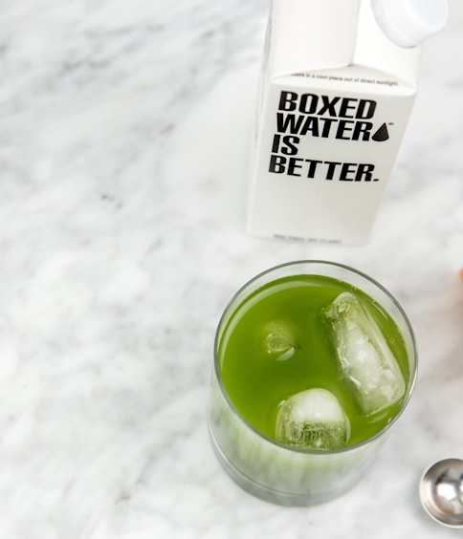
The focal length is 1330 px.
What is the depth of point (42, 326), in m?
0.664
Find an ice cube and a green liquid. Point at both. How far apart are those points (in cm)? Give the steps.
Ice cube: pixel (364, 355), depth ~ 59.9 cm
Green liquid: pixel (306, 357), depth ~ 60.5 cm
Offset across the image ~ 2.6 cm
Depth offset = 60.5 - 59.9 = 0.6 cm
Total distance = sqrt(offset across the image**2 + depth offset**2) = sqrt(2.6**2 + 0.6**2) = 2.7 cm
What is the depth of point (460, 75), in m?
0.720
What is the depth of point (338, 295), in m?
0.613
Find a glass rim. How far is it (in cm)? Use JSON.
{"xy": [301, 448], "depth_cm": 55.8}
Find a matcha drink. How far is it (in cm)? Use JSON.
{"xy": [307, 379], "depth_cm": 60.1}
